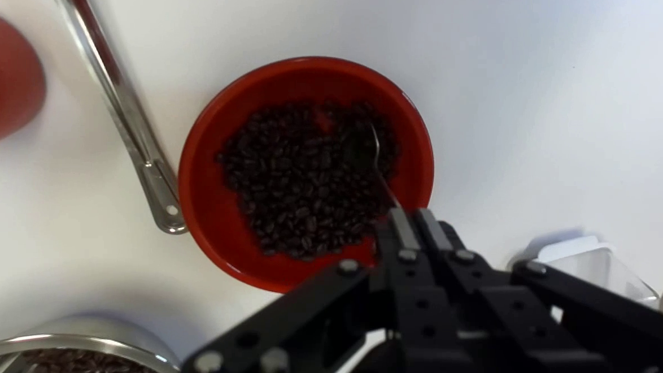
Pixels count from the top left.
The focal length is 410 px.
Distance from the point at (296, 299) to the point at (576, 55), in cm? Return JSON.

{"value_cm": 31.3}

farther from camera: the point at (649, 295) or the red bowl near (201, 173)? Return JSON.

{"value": "point at (649, 295)"}

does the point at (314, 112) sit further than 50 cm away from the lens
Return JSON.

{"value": false}

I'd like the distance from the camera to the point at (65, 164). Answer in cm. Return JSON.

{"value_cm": 28.4}

